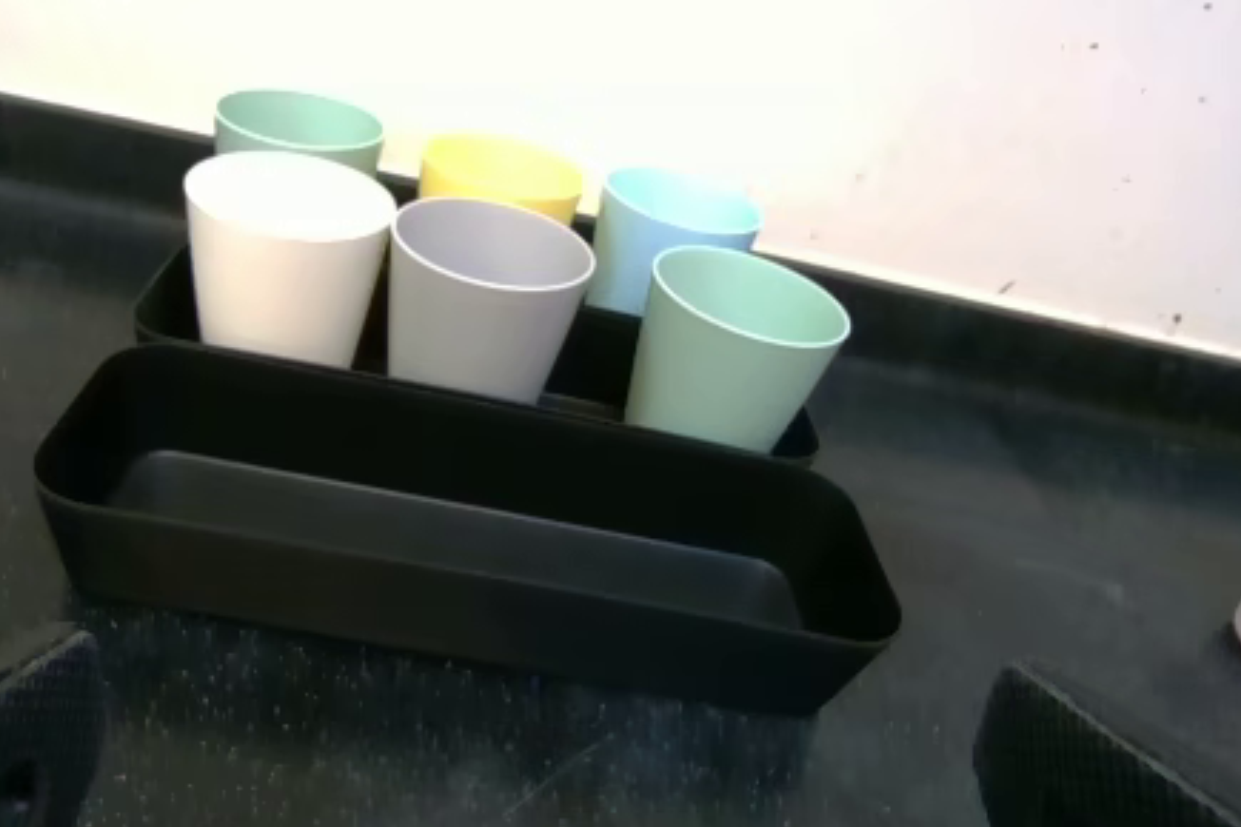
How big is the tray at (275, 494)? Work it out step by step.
Physical size ~ 26.1 cm
Edges: (39, 452), (894, 600)
Apparent size = sqrt((894 - 39)**2 + (600 - 452)**2) = 868 px
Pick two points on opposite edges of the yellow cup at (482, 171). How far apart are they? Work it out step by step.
Physical size ~ 7.0 cm
Edges: (422, 161), (579, 188)
Apparent size = sqrt((579 - 422)**2 + (188 - 161)**2) = 159 px
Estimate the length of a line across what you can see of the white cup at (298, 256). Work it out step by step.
Physical size ~ 6.6 cm
Edges: (189, 236), (377, 271)
Apparent size = sqrt((377 - 189)**2 + (271 - 236)**2) = 191 px
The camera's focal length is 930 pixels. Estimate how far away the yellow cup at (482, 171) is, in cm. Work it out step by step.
Depth = focal length * physical size / apparent size = 930 * 7.0 / 159 = 40.9 cm
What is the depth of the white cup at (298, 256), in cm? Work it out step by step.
Depth = focal length * physical size / apparent size = 930 * 6.6 / 191 = 32.1 cm
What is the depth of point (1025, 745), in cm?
8.9
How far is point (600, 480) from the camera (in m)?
0.338
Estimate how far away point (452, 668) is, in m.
0.285
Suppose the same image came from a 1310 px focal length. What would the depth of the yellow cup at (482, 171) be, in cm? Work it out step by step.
Depth = focal length * physical size / apparent size = 1310 * 7.0 / 159 = 57.7 cm
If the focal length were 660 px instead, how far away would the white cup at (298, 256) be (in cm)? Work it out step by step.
Depth = focal length * physical size / apparent size = 660 * 6.6 / 191 = 22.8 cm
